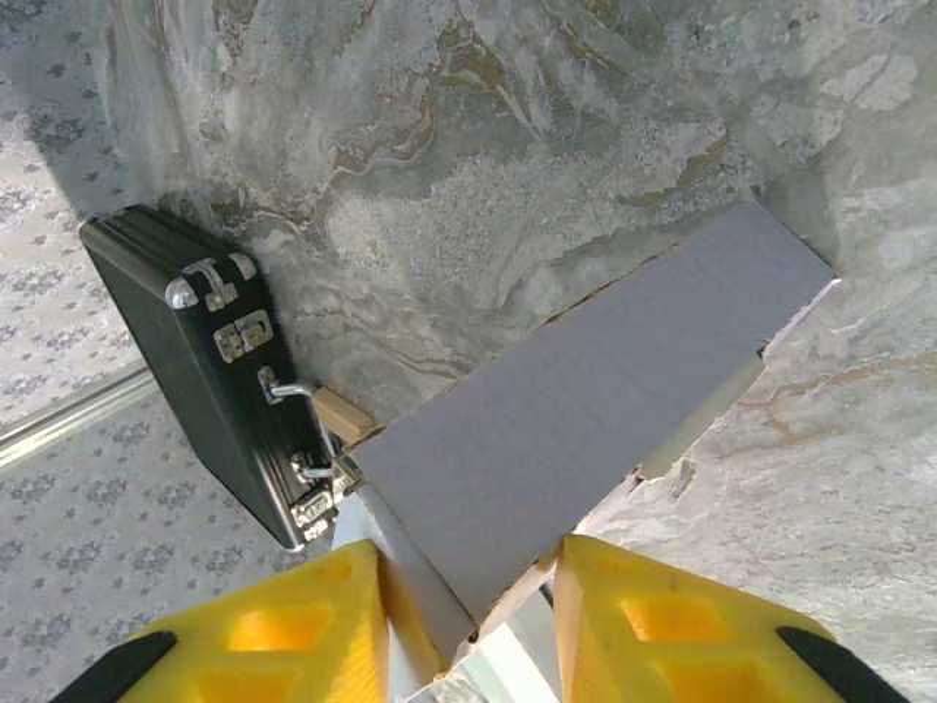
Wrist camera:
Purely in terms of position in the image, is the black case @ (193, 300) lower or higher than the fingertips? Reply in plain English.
In the image, the black case @ (193, 300) appears higher than the fingertips.
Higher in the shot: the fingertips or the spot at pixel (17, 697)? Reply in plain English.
In the shot, the fingertips appear higher than the spot at pixel (17, 697).
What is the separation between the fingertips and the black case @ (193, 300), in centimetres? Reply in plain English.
The gap between the jaw tips and the black case is about 35.1 cm.
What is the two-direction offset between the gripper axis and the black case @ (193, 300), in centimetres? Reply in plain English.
The alignment correction needed for the black case @ (193, 300) in the gripper's own frame is 18.6 cm left and 6.0 cm down.
